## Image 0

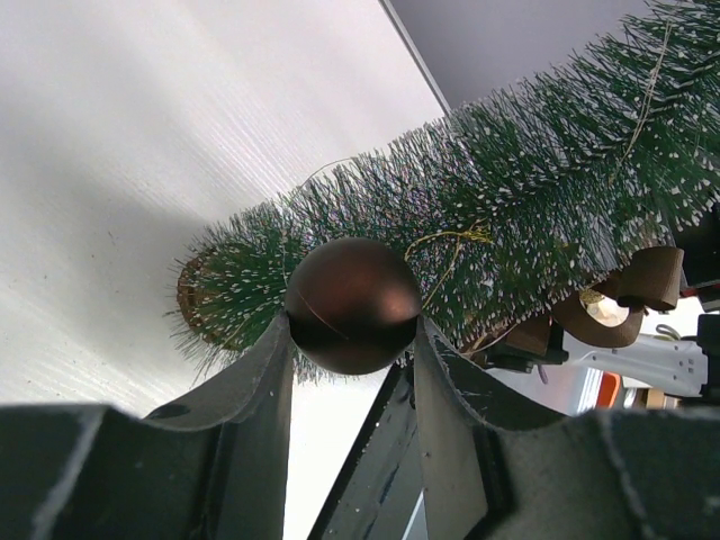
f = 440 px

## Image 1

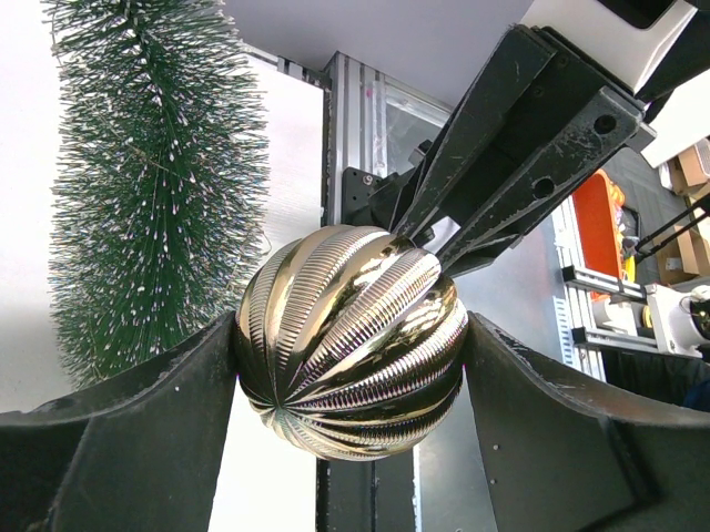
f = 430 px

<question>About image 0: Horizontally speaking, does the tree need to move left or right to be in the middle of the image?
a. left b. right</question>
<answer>a. left</answer>
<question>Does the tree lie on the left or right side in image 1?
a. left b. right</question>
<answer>a. left</answer>
